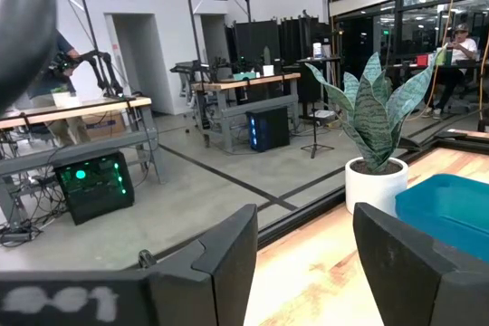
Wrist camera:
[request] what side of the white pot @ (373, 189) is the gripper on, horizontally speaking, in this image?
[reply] left
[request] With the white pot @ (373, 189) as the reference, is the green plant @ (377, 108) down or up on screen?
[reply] up
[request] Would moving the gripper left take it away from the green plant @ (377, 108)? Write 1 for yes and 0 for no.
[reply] 1
